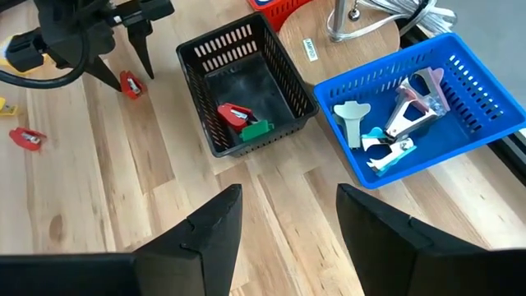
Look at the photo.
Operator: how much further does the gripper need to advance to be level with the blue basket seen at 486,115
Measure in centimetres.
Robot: 15.2 cm
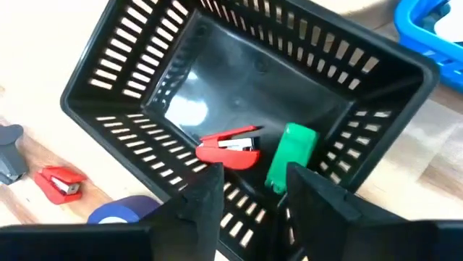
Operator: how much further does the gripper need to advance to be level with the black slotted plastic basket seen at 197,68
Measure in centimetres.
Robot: 7.4 cm
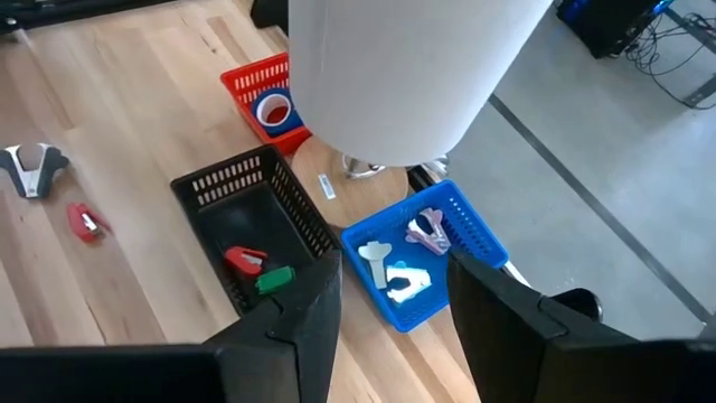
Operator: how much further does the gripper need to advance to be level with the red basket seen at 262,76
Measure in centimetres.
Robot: 38.7 cm
